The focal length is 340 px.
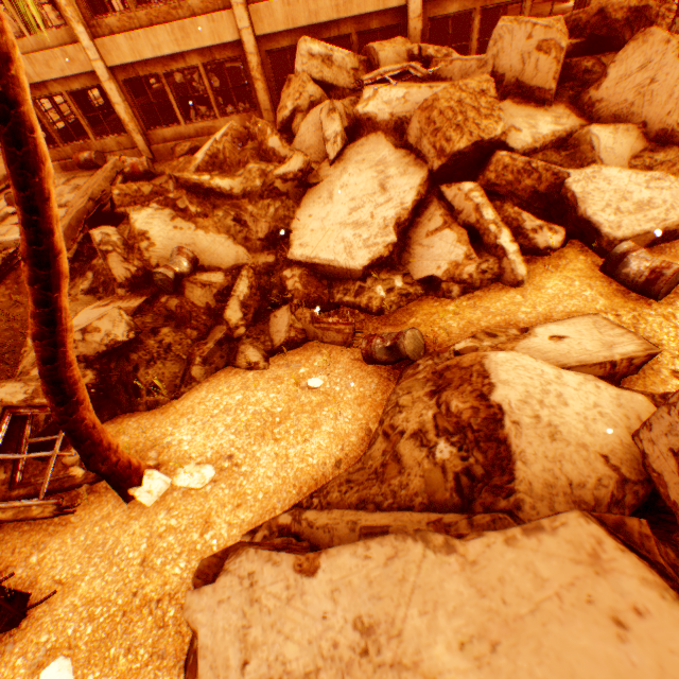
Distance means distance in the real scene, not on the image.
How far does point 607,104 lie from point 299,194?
22.2ft

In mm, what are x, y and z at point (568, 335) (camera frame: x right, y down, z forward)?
(3091, -50, 4590)

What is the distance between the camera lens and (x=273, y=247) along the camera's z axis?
7738 millimetres

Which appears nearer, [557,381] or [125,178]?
[557,381]

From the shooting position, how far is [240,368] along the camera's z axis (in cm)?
629

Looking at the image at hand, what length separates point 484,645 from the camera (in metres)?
1.63

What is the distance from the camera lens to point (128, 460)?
4.27m

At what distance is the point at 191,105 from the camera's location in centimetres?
1645

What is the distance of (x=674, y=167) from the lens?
6.42 m

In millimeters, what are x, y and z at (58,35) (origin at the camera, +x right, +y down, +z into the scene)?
(-8718, -9443, 10547)

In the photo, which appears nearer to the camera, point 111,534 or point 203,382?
point 111,534

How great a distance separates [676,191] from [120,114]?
51.3 feet

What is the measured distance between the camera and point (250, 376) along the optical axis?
19.7 feet

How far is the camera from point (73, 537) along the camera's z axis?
14.1 ft

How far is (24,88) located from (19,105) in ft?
0.40

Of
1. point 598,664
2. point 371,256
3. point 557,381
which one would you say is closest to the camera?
point 598,664

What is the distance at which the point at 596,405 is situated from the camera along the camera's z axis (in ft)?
11.0

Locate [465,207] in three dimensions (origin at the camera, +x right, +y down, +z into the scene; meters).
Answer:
(2.31, -2.43, 6.24)

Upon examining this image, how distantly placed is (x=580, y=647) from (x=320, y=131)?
33.6 ft

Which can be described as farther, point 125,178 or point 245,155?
point 125,178

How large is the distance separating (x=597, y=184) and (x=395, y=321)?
4.15m

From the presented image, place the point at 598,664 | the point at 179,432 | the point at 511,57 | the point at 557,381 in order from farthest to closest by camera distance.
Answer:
1. the point at 511,57
2. the point at 179,432
3. the point at 557,381
4. the point at 598,664

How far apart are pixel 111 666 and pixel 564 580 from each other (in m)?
4.14
